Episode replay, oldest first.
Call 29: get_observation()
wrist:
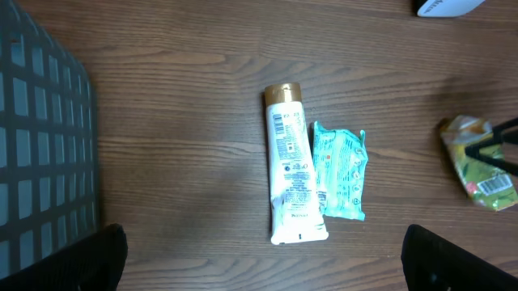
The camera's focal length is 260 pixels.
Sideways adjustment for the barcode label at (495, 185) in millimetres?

right by 325

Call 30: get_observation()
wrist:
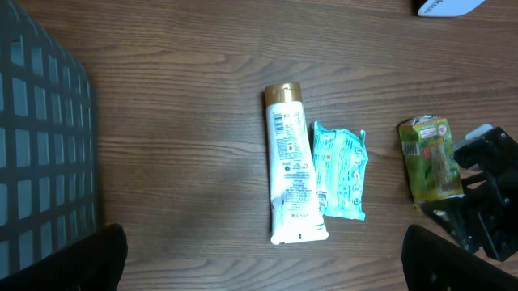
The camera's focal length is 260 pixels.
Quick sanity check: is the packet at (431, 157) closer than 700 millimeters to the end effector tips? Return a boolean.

true

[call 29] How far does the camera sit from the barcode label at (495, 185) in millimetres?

358

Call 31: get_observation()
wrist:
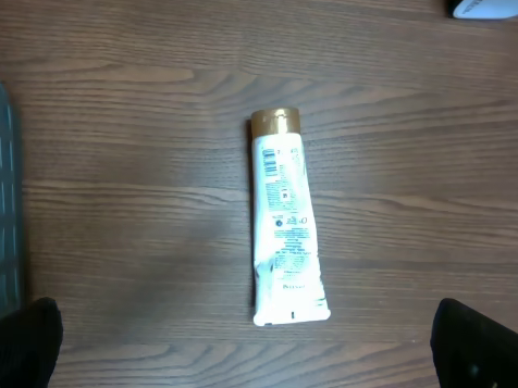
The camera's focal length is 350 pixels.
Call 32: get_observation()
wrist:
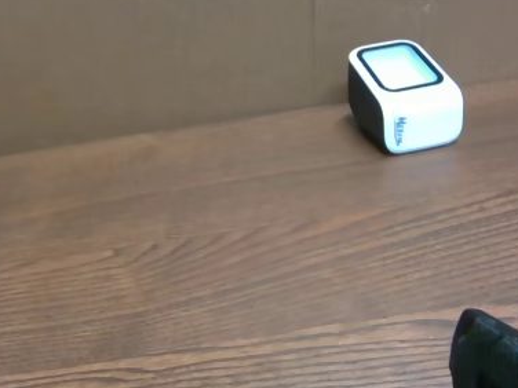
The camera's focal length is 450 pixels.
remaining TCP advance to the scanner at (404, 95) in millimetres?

379

